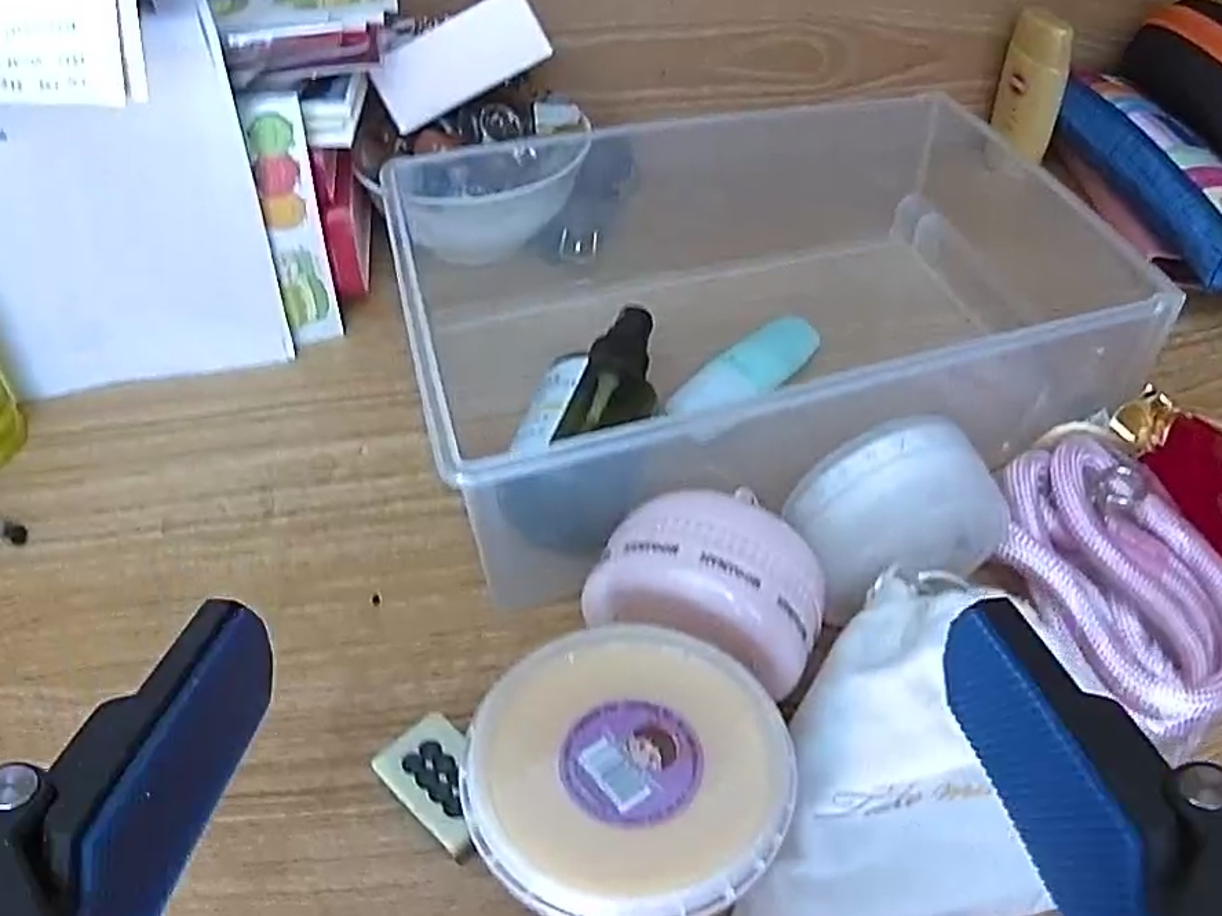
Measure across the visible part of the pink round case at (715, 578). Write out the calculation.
Physical span ≈ 5.7 cm
Edges: (611, 537), (822, 620)
Span in pixels = sqrt((822 - 611)^2 + (620 - 537)^2) = 227 px
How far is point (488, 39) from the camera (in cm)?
31.9
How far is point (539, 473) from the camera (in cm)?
20.3
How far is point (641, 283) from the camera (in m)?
0.370
